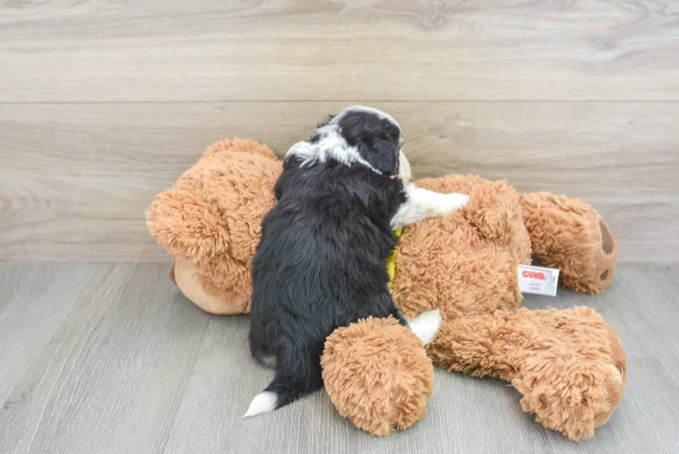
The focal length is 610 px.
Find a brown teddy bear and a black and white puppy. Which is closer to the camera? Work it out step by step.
Brown teddy bear: pixel (420, 284), depth ≈ 60.8 cm
Black and white puppy: pixel (332, 247), depth ≈ 55.1 cm
Depths: 55.1 < 60.8
Closer to the camera: black and white puppy
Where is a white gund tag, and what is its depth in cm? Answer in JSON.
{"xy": [538, 280], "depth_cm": 64.5}
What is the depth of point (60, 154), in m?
0.735
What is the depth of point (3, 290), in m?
0.753
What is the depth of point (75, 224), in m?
0.780
